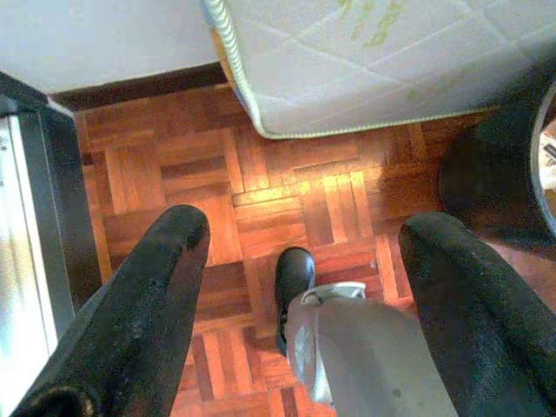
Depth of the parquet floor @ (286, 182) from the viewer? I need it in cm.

66.1 cm.

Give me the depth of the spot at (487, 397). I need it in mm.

65 mm.

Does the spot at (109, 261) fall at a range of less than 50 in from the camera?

Yes.

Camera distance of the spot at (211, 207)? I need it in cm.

66.3 cm.

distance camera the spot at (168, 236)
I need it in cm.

7.9 cm.

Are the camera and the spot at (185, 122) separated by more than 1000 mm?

No.

